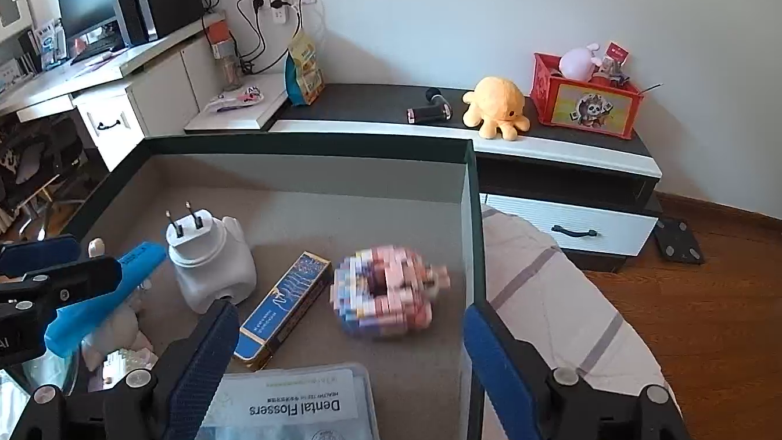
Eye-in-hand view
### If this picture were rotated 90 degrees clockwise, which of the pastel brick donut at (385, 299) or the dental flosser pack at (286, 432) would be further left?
the dental flosser pack

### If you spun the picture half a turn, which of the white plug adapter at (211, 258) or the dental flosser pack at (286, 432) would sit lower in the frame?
the white plug adapter

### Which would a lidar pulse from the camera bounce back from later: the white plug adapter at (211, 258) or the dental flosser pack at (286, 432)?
the white plug adapter

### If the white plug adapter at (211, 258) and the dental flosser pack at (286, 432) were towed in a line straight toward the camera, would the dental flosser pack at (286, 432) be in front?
yes

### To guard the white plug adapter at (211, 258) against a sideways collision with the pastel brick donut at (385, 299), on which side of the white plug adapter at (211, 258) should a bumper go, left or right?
right

